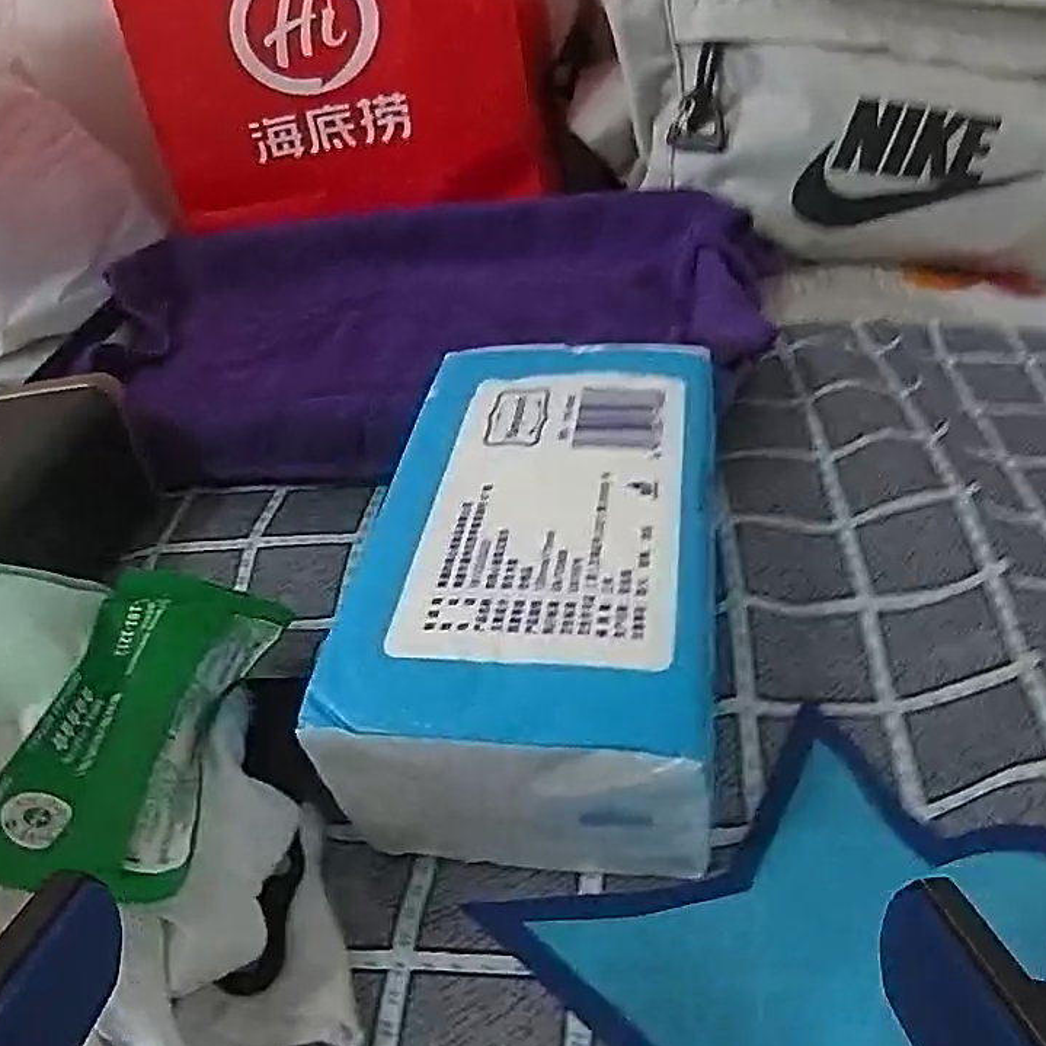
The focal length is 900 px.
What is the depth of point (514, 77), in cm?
41.2
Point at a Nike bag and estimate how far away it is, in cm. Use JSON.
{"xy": [866, 122], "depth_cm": 37.7}
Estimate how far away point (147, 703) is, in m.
0.204
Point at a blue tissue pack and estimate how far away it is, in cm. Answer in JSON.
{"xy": [511, 687], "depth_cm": 18.8}
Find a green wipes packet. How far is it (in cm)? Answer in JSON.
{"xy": [99, 792], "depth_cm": 18.0}
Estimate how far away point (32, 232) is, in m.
0.439
